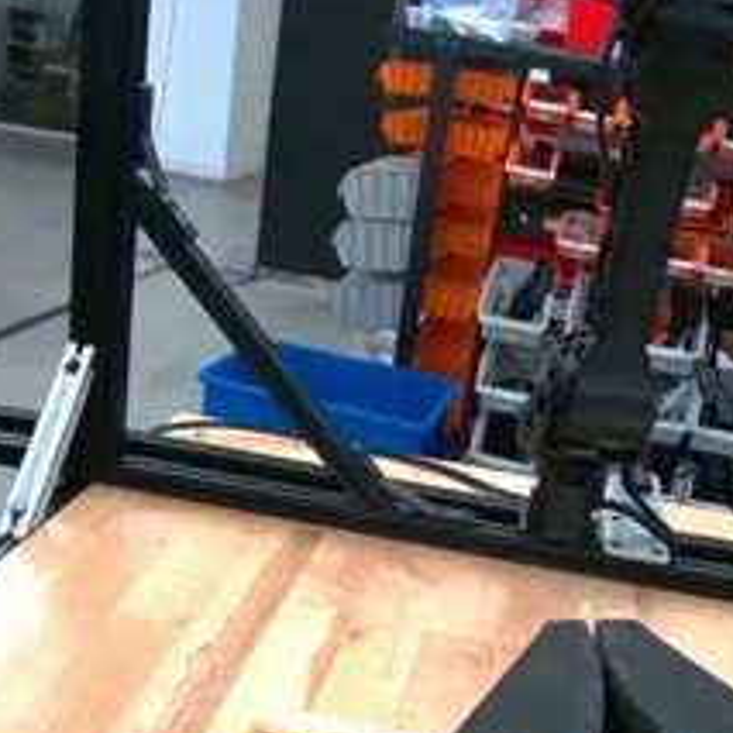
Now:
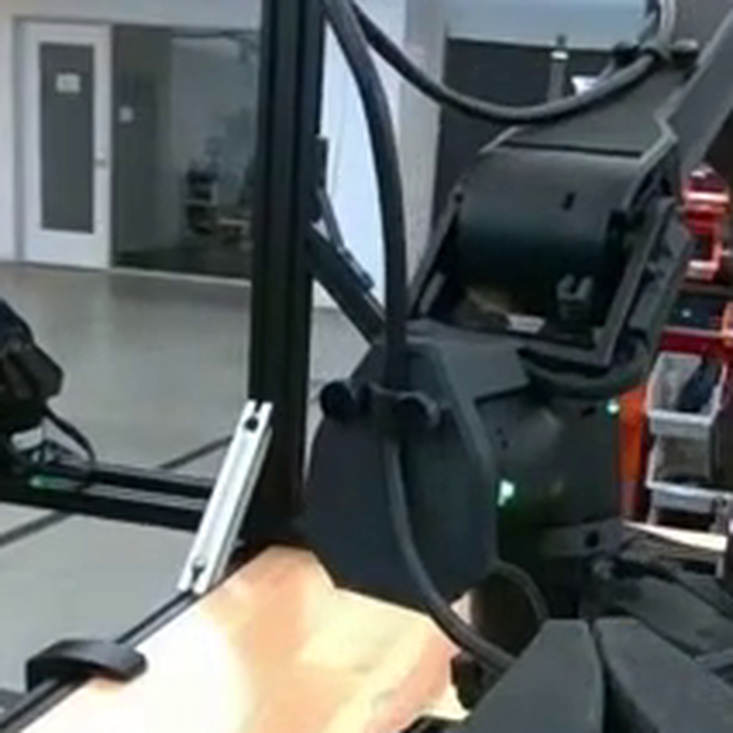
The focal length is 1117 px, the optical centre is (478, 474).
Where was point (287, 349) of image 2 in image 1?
[109, 293]
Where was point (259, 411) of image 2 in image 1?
[81, 354]
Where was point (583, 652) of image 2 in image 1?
on the gripper
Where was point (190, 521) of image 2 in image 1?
[9, 457]
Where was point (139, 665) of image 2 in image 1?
out of view
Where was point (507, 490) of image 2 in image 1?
moved
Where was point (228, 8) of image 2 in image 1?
out of view
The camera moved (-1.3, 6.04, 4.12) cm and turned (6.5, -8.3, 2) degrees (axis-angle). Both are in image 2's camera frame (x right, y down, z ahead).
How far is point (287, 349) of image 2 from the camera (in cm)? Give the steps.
Match in image 1: (109, 293)
Lens distortion: small
Without the rotation = (109, 293) rotated by (-6.5, 8.3, -2) degrees = (281, 435)
Parallax in y = 435 - 349 = 86 px
Pixels from centre = 435 - 474 = -39 px
Depth = (focal length × move down - pixels from centre × move ahead) / parallax = (1117 × 6.04 - (-39) × 4.12) / 86 = (6746.68 - (-160.68)) / 86 = 6907.36 / 86 = 80.3 cm
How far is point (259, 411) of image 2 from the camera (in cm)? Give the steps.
Match in image 1: (81, 354)
Lens distortion: small
Without the rotation = (81, 354) rotated by (-6.5, 8.3, -2) degrees = (256, 494)
Parallax in y = 494 - 411 = 83 px
Pixels from centre = 494 - 474 = 20 px
Depth = (focal length × move down - pixels from centre × move ahead) / parallax = (1117 × 6.04 - 20 × 4.12) / 83 = (6746.68 - 82.4) / 83 = 6664.28 / 83 = 80.3 cm
